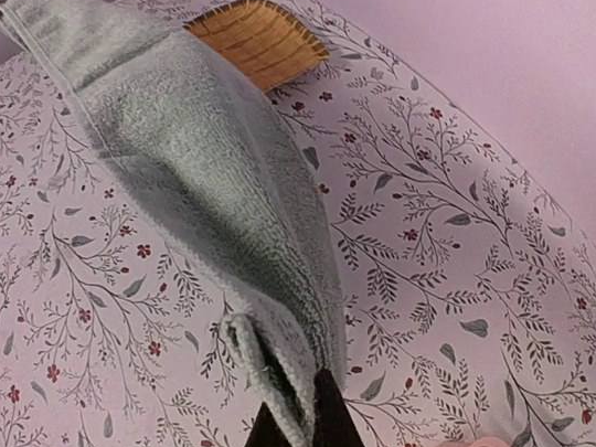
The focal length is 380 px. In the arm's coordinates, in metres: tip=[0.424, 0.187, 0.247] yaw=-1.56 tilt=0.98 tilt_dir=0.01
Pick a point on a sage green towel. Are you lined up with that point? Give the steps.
Sage green towel: pixel (190, 138)
Spot straight below the gripper: (305, 393)
Offset right in the picture: about -0.046 m
Offset up in the picture: about 0.097 m
Picture right, in the arm's axes = (cos(yaw), sin(yaw)) = (cos(-1.56), sin(-1.56)) = (0.011, -1.000)
Picture up, in the arm's axes = (-sin(yaw), cos(yaw)) = (1.000, 0.011)
Move = offset right * picture right + offset up * picture up = -0.046 * (0.011, -1.000) + 0.097 * (1.000, 0.011) = (0.096, 0.047) m
Goal = tip + move = (0.424, 0.187) + (0.096, 0.047) = (0.520, 0.234) m
Distance to move = sqrt(0.096^2 + 0.047^2) = 0.107 m
Lined up (within 0.02 m)? 0.107 >= 0.02, so no
